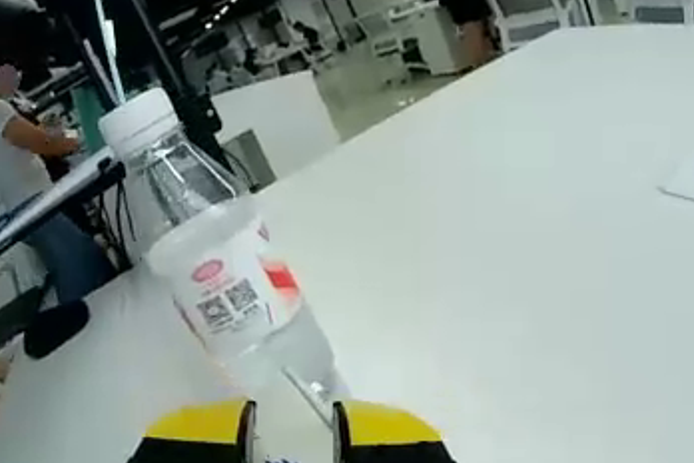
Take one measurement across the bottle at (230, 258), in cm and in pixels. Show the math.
Actual span ~ 4.5 cm
Edge pixels: (172, 290), (267, 239)
Span in pixels = sqrt((267 - 172)**2 + (290 - 239)**2) = 108 px
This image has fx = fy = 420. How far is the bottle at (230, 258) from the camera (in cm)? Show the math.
Distance from the camera = focal length * actual span / span in pixels = 420 * 4.5 / 108 = 17.5 cm
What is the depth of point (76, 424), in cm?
27.4
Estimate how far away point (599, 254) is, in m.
0.203
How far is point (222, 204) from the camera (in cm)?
16.6
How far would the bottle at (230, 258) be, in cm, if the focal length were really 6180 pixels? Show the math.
Distance from the camera = focal length * actual span / span in pixels = 6180 * 4.5 / 108 = 257.5 cm
